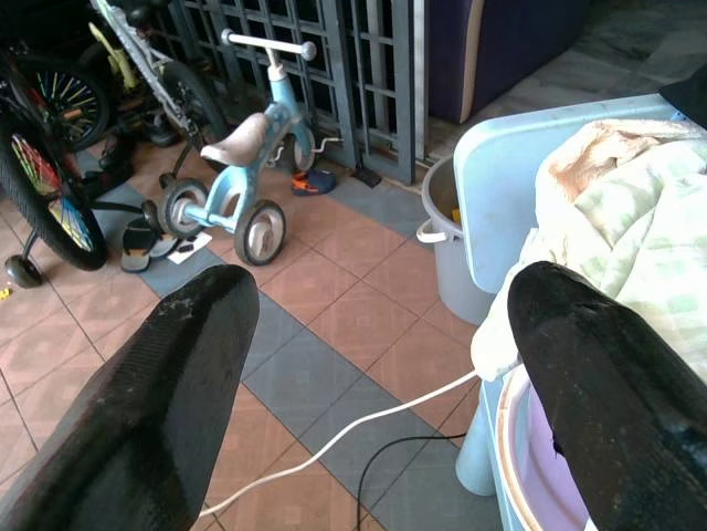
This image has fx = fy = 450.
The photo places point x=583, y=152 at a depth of thirty-four centimetres.
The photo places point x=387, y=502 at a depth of seventy-eight centimetres.
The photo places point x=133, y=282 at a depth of one hundred seventeen centimetres.
